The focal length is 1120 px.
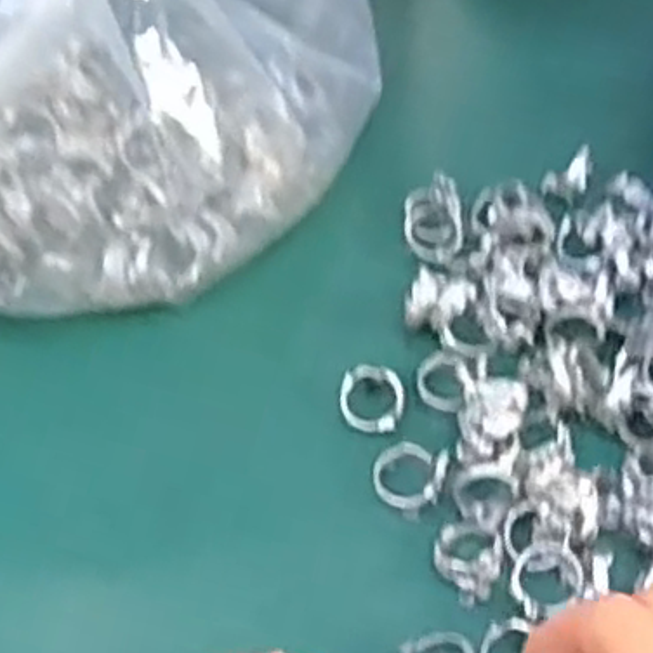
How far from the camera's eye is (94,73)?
0.508 metres

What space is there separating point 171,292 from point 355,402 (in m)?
0.095

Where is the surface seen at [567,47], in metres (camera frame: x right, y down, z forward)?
(0.134, -0.153, 0.625)

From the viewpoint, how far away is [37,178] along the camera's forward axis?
473 mm

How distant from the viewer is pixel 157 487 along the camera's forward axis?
454 mm

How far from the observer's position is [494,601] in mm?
392

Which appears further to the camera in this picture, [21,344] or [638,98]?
[638,98]

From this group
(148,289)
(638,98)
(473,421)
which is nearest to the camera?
(473,421)

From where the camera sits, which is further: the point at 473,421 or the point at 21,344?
the point at 21,344

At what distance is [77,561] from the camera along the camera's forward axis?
44.6cm

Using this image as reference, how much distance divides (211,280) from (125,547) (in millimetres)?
119

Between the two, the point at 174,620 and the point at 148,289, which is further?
the point at 148,289

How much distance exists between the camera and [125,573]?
44.1 cm

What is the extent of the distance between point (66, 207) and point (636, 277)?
0.802 ft

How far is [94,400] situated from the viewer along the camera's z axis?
1.551ft

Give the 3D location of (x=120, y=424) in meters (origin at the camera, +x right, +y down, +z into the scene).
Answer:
(-0.085, 0.041, 0.467)

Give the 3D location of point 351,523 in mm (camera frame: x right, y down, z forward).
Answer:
(10, 76, 428)

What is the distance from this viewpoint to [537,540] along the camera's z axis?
0.401 metres

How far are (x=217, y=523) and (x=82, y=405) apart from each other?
0.260ft

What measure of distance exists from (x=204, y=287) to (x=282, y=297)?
0.034 metres

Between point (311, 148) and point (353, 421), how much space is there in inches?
5.77

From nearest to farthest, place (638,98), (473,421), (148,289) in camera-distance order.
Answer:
(473,421) < (148,289) < (638,98)

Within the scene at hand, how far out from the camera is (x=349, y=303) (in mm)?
487
